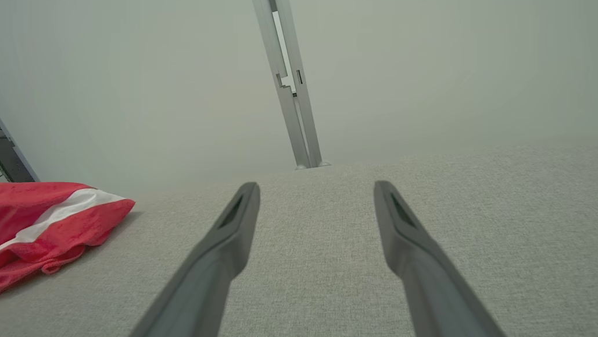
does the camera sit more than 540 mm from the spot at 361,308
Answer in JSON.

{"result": false}

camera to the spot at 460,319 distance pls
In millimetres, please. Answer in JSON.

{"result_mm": 61}

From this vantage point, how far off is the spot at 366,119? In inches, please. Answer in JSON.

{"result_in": 29.0}

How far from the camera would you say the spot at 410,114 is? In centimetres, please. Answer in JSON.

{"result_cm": 71.1}

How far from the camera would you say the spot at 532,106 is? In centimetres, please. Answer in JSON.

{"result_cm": 64.9}

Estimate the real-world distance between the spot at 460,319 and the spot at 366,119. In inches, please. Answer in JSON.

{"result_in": 27.9}

